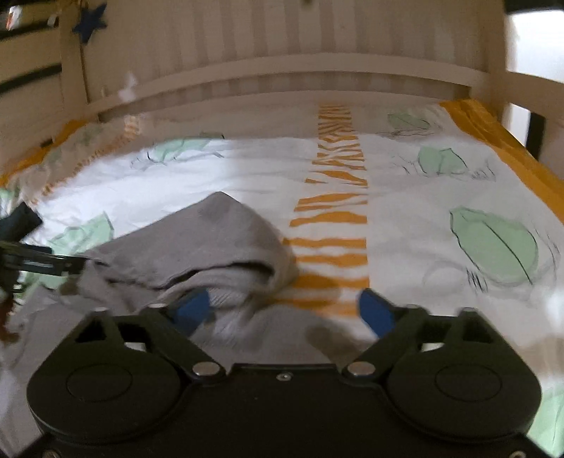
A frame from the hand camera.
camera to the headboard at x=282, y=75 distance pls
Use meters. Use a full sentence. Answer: From the lens, the headboard at x=282, y=75 is about 0.813m away.
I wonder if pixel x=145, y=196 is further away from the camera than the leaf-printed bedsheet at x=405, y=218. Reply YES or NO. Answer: YES
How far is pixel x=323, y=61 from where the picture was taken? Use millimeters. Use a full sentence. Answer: Pixel x=323, y=61 lies at roughly 740mm from the camera.
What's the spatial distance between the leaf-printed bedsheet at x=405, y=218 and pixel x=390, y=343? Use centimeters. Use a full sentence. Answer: Measured point to point, the leaf-printed bedsheet at x=405, y=218 and pixel x=390, y=343 are 26.8cm apart.
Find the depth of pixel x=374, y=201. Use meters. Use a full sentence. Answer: Pixel x=374, y=201 lies at roughly 0.342m from the camera.
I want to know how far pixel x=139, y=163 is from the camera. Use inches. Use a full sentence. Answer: The estimated depth of pixel x=139, y=163 from the camera is 24.1in.
